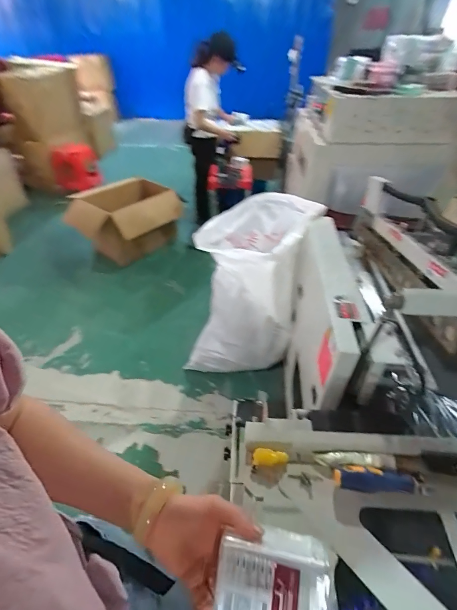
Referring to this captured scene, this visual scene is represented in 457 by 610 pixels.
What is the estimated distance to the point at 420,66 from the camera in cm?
140.9

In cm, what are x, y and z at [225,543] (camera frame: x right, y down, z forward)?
(-0.3, 22.8, 30.1)

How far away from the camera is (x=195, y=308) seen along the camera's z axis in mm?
2052

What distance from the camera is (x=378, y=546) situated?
40.5 cm

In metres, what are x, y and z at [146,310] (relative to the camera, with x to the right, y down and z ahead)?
(-0.555, 0.039, 2.125)

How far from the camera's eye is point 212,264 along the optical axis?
247.4 cm

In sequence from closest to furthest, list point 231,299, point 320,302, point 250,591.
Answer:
point 250,591 < point 320,302 < point 231,299

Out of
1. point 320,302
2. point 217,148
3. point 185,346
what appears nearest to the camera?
point 320,302

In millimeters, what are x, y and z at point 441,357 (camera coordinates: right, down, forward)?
(512, 125, 759)

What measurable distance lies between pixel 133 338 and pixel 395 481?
162.4 cm

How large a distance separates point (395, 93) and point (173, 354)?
1.56 metres

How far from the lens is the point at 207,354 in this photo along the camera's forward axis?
152.7 centimetres

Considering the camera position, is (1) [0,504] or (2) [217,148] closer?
(1) [0,504]

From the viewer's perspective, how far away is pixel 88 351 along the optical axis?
1.74 metres

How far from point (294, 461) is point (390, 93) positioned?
4.987 feet

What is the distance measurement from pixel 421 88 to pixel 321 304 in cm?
109.7

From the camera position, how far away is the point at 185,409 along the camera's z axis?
1467 mm

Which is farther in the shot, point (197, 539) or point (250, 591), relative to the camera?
point (197, 539)

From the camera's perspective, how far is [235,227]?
128.8 centimetres

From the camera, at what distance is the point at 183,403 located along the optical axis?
1.50 metres

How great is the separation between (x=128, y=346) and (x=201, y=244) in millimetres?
924

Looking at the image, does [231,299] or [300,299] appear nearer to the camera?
[300,299]

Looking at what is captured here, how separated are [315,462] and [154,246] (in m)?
1.88
